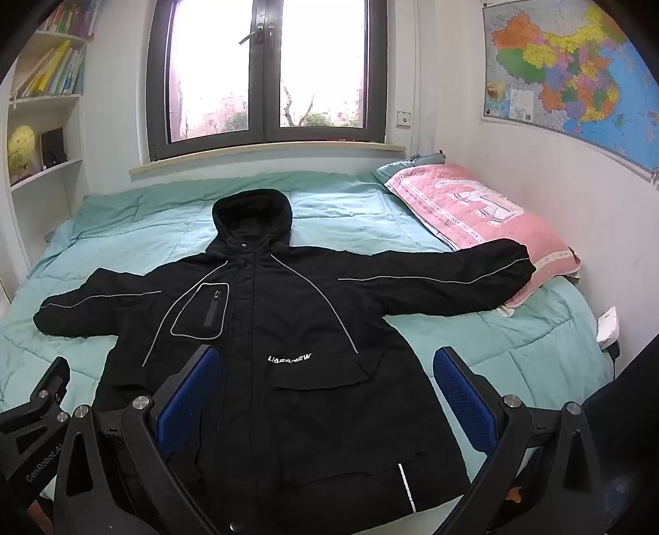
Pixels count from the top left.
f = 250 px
The range from the camera to the point at x=355, y=446 is 272 millimeters.
In this image, the depth of the point at x=471, y=192 is roughly 804 millimeters.
From the lens, the point at x=454, y=169 is about 958 millimeters away.
Relative to the camera, the point at x=446, y=270 sits at a depth of 604 millimeters.
Between the point at x=257, y=99 and the point at x=433, y=115, the distance is 872 millimeters.
Measured point to point, the point at x=454, y=169 and the point at x=446, y=270 are 613 millimeters apart.
